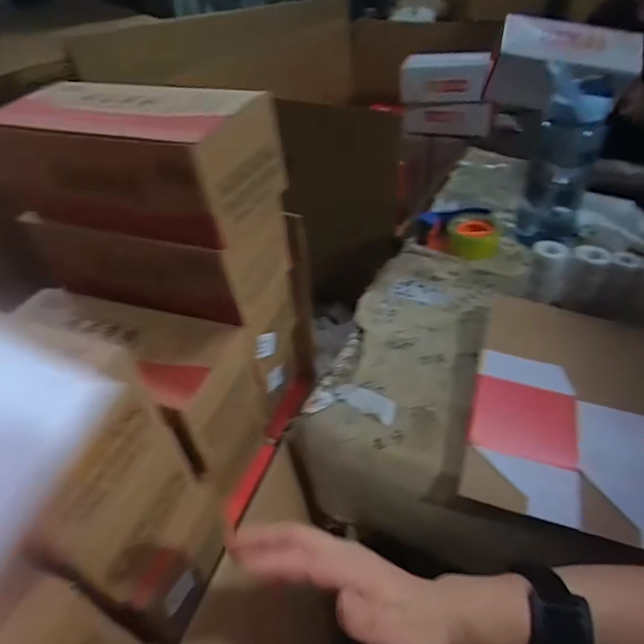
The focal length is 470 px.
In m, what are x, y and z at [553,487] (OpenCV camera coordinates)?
(0.262, 0.187, 0.530)

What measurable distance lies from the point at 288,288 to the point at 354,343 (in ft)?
0.546

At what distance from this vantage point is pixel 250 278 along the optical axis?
535 millimetres

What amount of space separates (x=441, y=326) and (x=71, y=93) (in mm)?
618

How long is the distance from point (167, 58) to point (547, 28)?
2.002 m

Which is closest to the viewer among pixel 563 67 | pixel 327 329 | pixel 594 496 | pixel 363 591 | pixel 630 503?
pixel 363 591

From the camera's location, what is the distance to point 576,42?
101.1 centimetres

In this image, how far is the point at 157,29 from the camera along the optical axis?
7.655 ft

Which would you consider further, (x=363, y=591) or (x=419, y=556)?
(x=419, y=556)

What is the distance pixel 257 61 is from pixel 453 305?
2.103 metres

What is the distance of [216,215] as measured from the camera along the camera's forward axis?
446 mm

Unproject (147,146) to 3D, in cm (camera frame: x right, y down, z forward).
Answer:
(-15.6, -15.8, 42.0)

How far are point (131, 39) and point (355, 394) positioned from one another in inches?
97.32

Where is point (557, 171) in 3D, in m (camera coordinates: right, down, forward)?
(0.439, -0.282, 0.873)

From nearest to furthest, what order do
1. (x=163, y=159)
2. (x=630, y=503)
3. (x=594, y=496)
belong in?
(x=163, y=159), (x=594, y=496), (x=630, y=503)

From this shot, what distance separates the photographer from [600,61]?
100.4 centimetres

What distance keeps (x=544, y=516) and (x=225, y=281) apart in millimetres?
444

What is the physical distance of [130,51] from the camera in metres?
2.375

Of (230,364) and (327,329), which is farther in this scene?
(327,329)

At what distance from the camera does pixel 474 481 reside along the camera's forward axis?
556 mm

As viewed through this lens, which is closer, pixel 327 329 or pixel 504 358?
pixel 504 358

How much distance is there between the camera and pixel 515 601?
0.999 feet

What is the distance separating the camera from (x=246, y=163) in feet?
1.542
